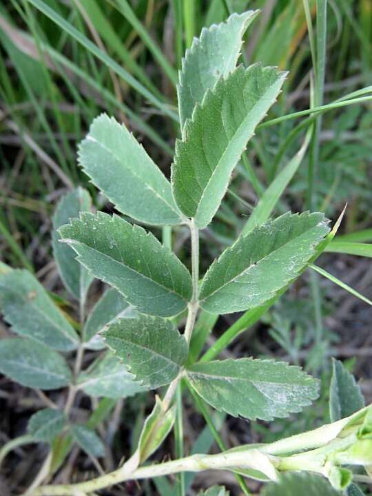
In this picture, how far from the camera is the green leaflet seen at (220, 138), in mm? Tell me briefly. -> The estimated depth of the green leaflet seen at (220, 138) from the camera is 144 mm.
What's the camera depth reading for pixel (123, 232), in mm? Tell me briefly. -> The depth of pixel (123, 232) is 145 mm.
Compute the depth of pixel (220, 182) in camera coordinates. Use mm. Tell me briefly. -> The camera is separated from pixel (220, 182) by 145 mm.
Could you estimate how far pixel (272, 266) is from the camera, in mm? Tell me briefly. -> From the lens, pixel (272, 266) is about 142 mm away.
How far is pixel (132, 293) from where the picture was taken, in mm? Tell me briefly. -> Relative to the camera, pixel (132, 293) sits at a depth of 145 mm.
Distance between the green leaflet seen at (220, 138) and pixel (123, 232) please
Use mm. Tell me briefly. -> The distance separating the green leaflet seen at (220, 138) and pixel (123, 232) is roughly 24 mm.
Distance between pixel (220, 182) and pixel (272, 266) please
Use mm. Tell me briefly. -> The actual distance between pixel (220, 182) and pixel (272, 266) is close to 18 mm.
